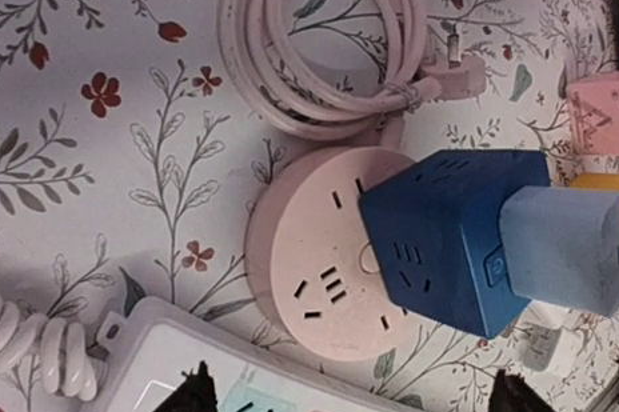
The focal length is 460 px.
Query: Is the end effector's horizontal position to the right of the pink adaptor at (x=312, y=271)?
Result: Yes
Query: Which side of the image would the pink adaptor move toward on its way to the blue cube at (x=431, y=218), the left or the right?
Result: Right
